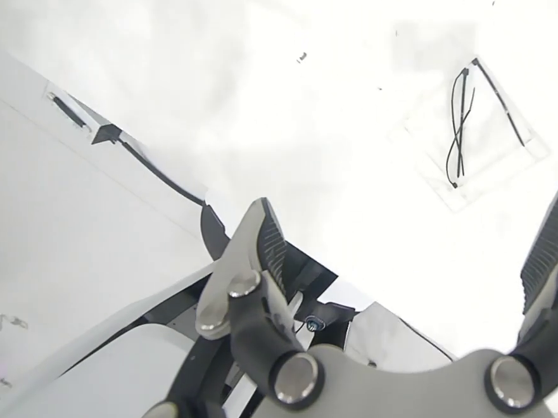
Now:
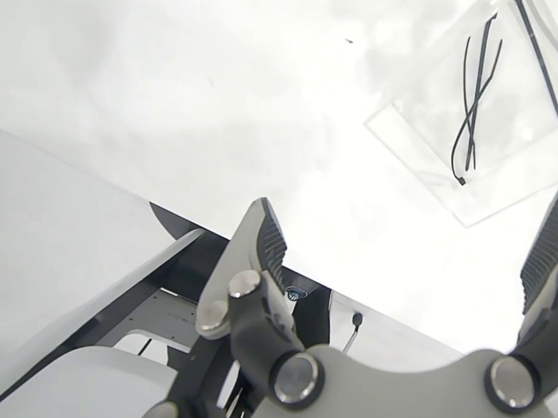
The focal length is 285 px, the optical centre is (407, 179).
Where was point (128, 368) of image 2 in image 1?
[182, 345]
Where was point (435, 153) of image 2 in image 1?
[434, 163]
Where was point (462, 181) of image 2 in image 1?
[455, 185]
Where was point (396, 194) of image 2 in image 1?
[406, 196]
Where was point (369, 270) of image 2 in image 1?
[384, 266]
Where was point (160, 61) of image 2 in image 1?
[260, 101]
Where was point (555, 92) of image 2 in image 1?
[513, 121]
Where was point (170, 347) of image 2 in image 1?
hidden
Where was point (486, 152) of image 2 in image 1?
[471, 163]
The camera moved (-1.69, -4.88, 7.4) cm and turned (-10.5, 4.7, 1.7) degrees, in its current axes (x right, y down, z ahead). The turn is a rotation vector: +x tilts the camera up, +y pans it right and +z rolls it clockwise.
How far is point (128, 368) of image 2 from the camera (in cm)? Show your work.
Match in image 1: (182, 345)
Lens distortion: small
Corrected for the turn = (182, 345) rotated by (10.5, -4.7, -1.7) degrees = (168, 296)
Disparity in y = 296 - 368 = -72 px
Pixels from centre = 296 - 179 = 117 px
Depth = (focal length * move down - pixels from centre * move ahead) / disparity = (285 * (-4.88) - 117 * 7.4) / (-72) = (-1390.8 - 865.8) / (-72) = -2256.6 / (-72) = 31.3 cm
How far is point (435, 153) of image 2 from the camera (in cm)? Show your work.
Match in image 1: (434, 163)
Lens distortion: small
Corrected for the turn = (434, 163) rotated by (10.5, -4.7, -1.7) degrees = (410, 109)
Disparity in y = 109 - 153 = -44 px
Pixels from centre = 109 - 179 = -70 px
Depth = (focal length * move down - pixels from centre * move ahead) / disparity = (285 * (-4.88) - (-70) * 7.4) / (-44) = (-1390.8 - (-518)) / (-44) = -872.8 / (-44) = 19.8 cm
